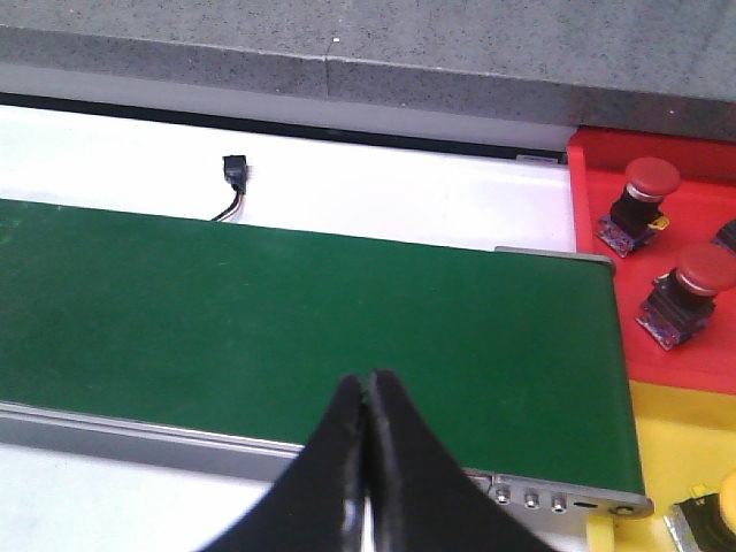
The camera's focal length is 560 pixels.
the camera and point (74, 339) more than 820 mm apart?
no
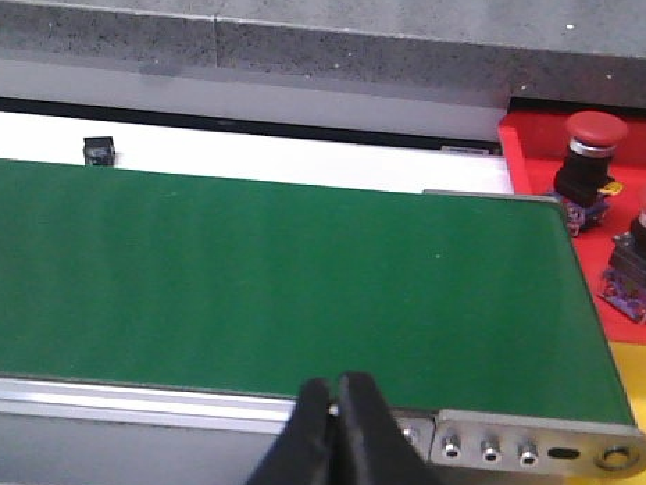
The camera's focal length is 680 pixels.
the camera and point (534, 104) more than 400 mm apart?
yes
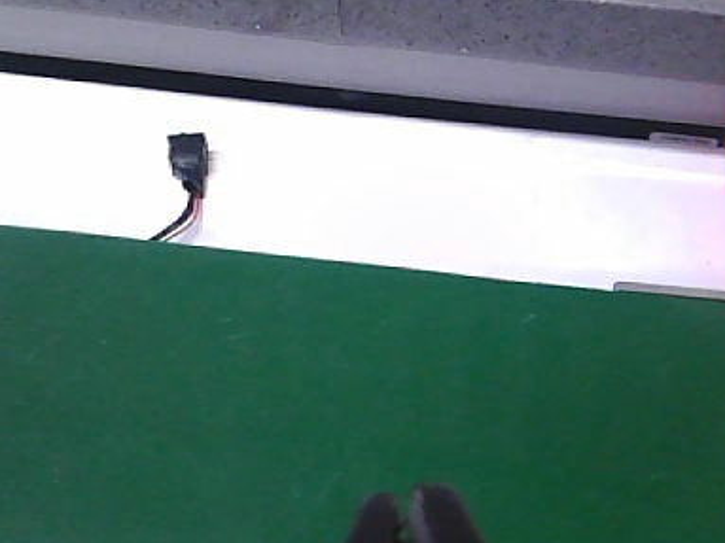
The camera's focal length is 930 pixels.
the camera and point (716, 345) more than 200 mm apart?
yes
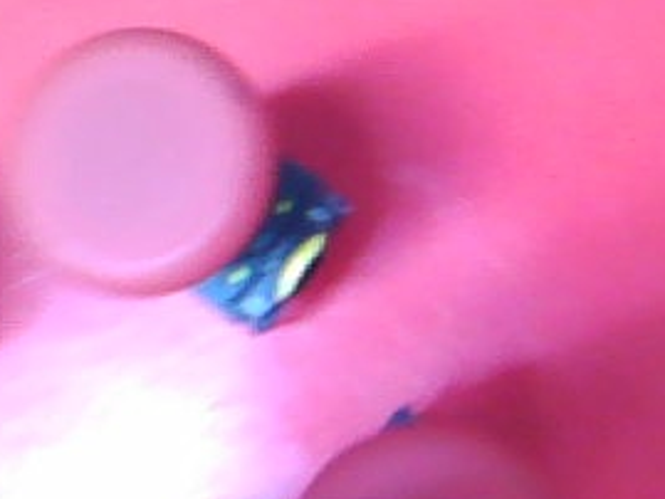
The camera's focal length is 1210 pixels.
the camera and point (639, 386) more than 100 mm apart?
yes
